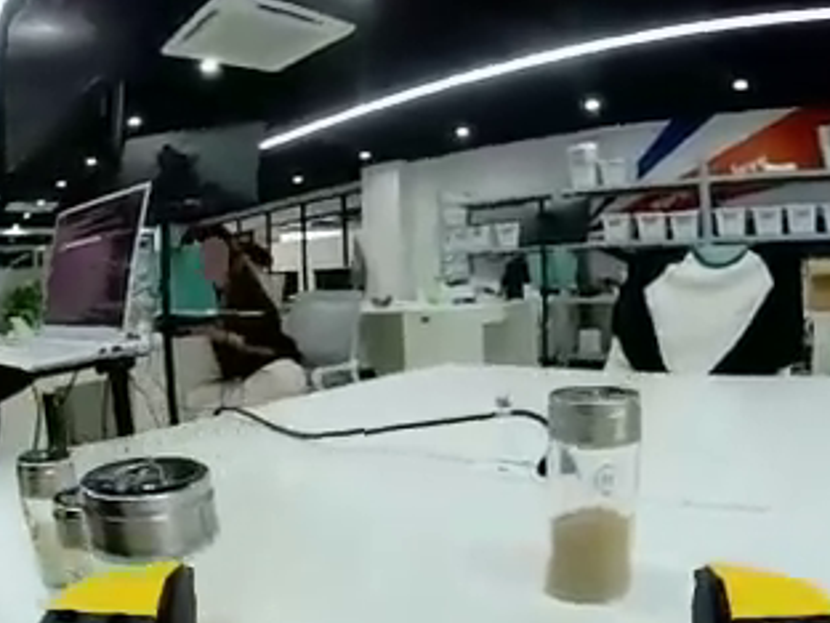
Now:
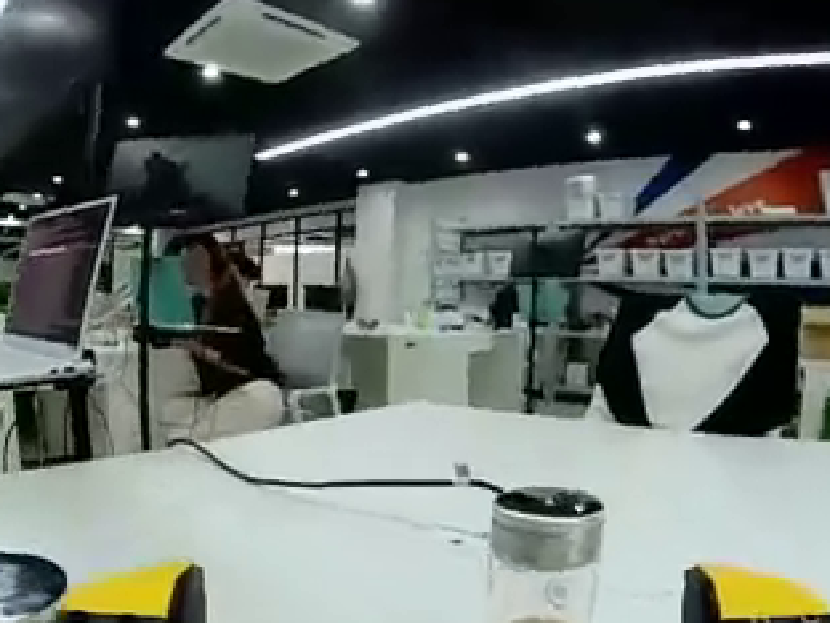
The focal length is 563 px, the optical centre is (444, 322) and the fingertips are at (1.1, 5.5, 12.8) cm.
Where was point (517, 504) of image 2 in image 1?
[569, 395]
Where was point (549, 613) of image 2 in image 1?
[599, 501]
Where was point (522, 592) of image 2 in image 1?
[574, 486]
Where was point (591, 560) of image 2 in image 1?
[634, 439]
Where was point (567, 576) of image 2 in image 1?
[615, 458]
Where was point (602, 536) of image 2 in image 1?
[640, 426]
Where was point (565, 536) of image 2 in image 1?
[612, 415]
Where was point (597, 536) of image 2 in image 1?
[637, 421]
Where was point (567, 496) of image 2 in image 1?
[611, 389]
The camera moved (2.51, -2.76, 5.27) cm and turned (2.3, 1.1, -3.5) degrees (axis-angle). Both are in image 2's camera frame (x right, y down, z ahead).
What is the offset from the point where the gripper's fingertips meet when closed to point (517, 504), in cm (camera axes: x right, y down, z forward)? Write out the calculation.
Match in image 1: (569, 395)
Lens distortion: too large to triangulate
Estimated depth ≈ 25.6 cm
Right of the camera ≈ 3.5 cm
Down from the camera ≈ 8.7 cm
Offset = (right, down, depth) − fingertips = (3.5, 8.7, 25.6) − (1.1, 5.5, 12.8) = (2.4, 3.2, 12.8) cm
Is that point where the fingertips would close? no
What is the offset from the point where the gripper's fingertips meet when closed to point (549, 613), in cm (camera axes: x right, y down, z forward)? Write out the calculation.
Match in image 1: (599, 501)
Lens distortion: too large to triangulate
Estimated depth ≈ 23.6 cm
Right of the camera ≈ 4.9 cm
Down from the camera ≈ 13.7 cm
Offset = (right, down, depth) − fingertips = (4.9, 13.7, 23.6) − (1.1, 5.5, 12.8) = (3.8, 8.2, 10.8) cm
Is that point where the fingertips would close? no
